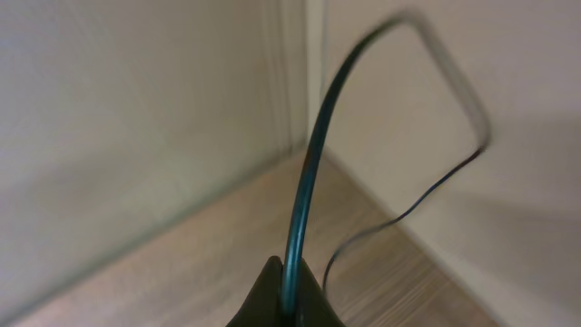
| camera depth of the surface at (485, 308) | 33 centimetres |
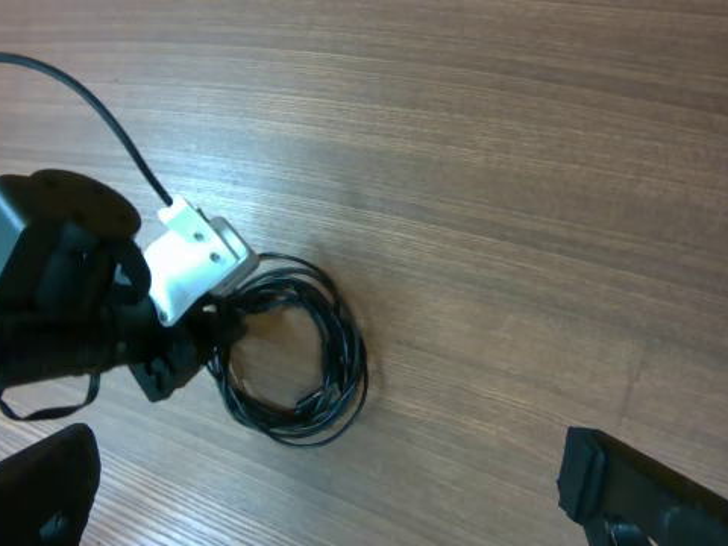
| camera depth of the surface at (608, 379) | 36 centimetres |
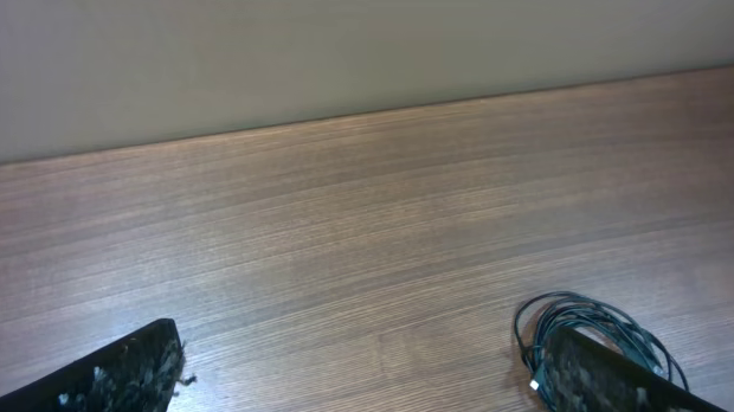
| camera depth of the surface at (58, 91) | 39 centimetres |
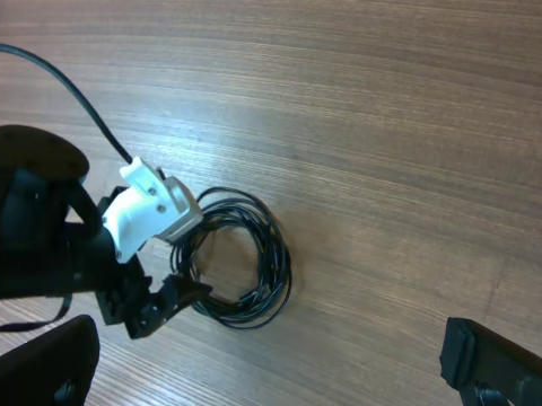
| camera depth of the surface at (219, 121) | 46 centimetres |
